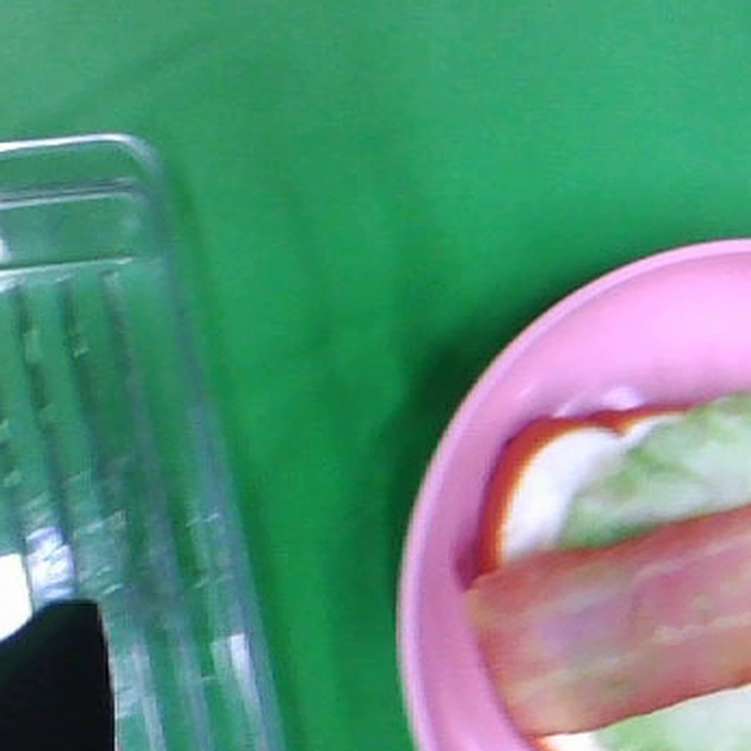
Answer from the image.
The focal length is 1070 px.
distance from fingertips to the bacon located at x=596, y=637: 0.15m
